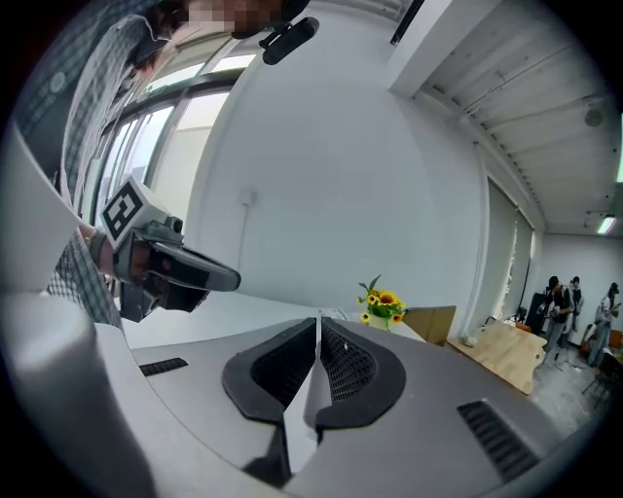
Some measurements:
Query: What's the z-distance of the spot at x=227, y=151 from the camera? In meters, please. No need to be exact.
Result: About 0.70 meters.
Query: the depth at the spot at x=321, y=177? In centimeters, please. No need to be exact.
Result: The camera is 76 centimeters from the spot at x=321, y=177.
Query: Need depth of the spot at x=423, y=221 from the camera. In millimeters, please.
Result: I'd say 848 millimeters.
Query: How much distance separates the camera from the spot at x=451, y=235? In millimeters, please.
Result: About 889 millimeters.
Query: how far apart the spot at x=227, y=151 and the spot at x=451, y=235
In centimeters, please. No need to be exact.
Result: They're about 163 centimeters apart.
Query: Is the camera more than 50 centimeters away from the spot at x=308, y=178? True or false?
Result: True
